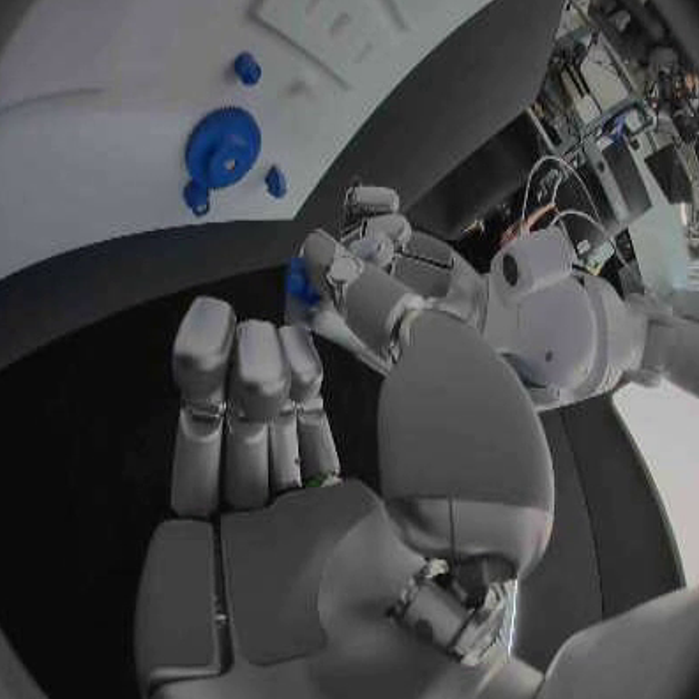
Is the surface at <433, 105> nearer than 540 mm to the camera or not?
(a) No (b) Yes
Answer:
(b)
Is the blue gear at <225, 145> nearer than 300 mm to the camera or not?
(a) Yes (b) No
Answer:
(a)
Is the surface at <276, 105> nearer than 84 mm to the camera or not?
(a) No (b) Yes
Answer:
(a)
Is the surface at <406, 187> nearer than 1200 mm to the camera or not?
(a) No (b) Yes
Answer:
(b)
